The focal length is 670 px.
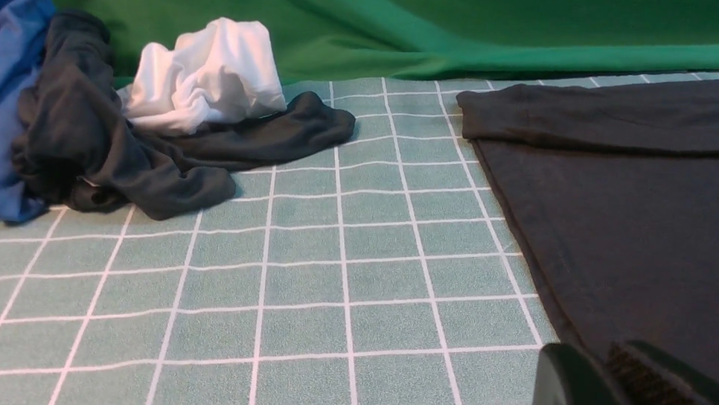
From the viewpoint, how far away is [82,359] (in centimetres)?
33.4

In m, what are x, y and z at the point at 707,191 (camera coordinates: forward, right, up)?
(0.455, 0.230, 0.007)

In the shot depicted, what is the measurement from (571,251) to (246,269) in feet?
0.63

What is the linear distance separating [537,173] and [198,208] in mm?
238

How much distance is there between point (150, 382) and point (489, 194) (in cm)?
25.7

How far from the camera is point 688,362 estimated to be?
0.33 metres

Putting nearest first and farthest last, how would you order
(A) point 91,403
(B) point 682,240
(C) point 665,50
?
(A) point 91,403
(B) point 682,240
(C) point 665,50

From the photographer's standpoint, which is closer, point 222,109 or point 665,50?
point 222,109

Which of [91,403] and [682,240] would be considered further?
[682,240]

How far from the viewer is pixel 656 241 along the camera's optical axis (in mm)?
409

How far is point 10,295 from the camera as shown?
14.91 inches

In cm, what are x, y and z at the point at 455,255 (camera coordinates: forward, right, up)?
(40.6, 5.8, -3.2)

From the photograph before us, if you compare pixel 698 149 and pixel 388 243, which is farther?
pixel 698 149

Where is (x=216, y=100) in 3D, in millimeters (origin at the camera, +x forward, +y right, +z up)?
(503, -107, 77)

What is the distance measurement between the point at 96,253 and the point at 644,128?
16.03 inches

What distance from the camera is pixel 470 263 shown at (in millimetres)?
399

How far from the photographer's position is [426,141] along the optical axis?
0.53 metres

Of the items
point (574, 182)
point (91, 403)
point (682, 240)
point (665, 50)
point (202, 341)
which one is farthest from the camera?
point (665, 50)

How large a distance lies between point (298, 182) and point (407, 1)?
8.92 inches

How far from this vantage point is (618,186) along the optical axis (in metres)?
0.46

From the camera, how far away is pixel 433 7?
2.014ft

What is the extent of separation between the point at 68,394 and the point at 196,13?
1.334ft

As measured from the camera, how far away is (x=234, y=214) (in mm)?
448
